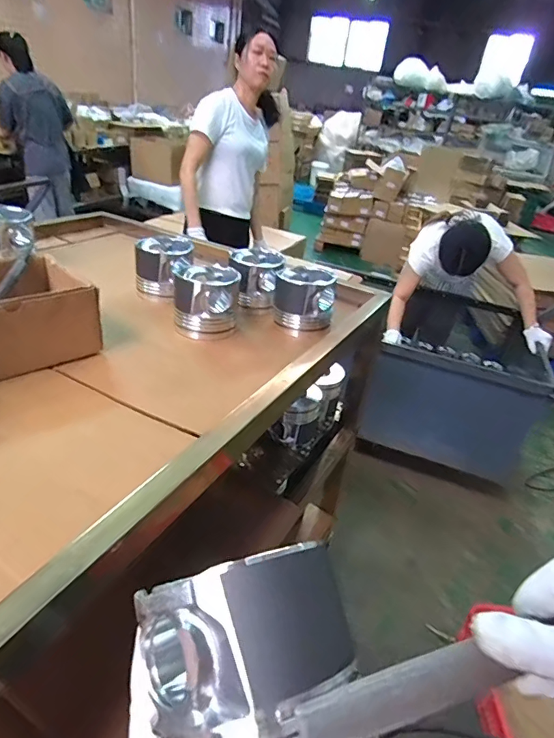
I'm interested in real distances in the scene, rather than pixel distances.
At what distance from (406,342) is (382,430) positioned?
55.3cm

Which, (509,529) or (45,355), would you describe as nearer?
(45,355)

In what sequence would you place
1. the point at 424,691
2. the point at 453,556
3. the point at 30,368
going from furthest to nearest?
the point at 453,556 > the point at 30,368 > the point at 424,691

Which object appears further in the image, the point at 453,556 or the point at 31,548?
the point at 453,556

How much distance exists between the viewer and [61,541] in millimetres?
353

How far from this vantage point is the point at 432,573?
1.653 m

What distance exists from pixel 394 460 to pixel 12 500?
185.3 cm

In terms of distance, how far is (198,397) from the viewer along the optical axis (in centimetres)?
53.9

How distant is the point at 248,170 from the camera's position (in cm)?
187.6

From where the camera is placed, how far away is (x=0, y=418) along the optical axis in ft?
1.542

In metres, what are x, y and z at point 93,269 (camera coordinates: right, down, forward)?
(-0.334, -0.181, 0.831)

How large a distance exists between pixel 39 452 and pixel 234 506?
0.304m

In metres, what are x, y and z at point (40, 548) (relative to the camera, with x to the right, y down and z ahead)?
(-0.179, 0.136, 0.345)

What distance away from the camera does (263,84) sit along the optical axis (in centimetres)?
170.9

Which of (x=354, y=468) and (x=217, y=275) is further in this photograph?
(x=354, y=468)

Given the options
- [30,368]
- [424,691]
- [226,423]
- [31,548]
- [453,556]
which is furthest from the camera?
[453,556]

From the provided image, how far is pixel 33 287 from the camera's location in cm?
60.6

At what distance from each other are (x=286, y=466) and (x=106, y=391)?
0.347 m

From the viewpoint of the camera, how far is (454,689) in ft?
0.634

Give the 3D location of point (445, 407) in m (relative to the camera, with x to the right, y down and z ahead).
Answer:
(0.646, 0.148, 1.751)

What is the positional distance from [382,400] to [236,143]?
45.65 inches

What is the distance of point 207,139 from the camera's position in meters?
1.660

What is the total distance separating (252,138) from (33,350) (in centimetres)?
157.9
